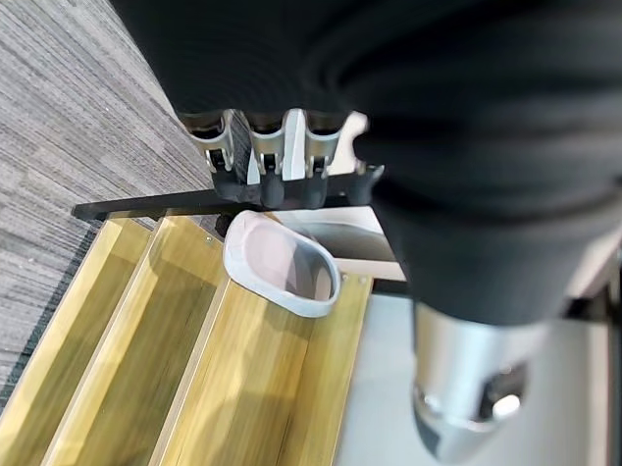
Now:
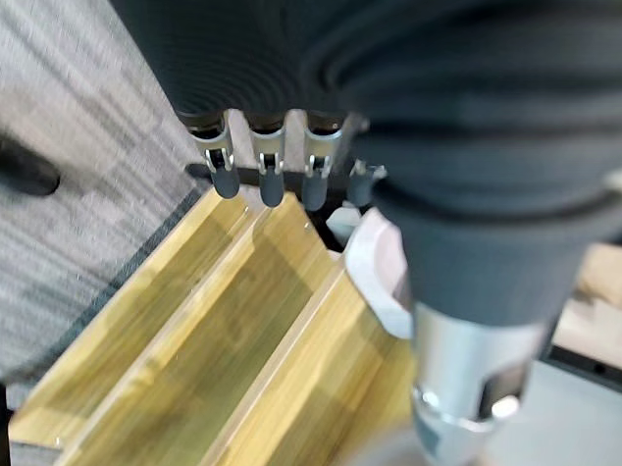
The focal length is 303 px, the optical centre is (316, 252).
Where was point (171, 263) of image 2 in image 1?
[80, 314]
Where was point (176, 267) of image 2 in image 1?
[87, 317]
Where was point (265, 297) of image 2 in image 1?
[185, 320]
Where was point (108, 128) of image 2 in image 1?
out of view
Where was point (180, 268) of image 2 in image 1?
[92, 316]
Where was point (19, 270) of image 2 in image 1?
out of view
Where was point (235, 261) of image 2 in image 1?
[140, 295]
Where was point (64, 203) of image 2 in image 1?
out of view
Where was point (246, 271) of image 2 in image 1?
[156, 301]
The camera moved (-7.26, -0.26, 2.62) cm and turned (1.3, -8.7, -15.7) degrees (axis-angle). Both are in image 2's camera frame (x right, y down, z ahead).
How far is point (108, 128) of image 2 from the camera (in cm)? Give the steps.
In image 1: out of view, so can't triangulate
Depth by eye ≈ 52.2 cm
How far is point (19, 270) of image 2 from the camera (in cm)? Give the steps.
In image 1: out of view, so can't triangulate
Depth by eye ≈ 49.0 cm
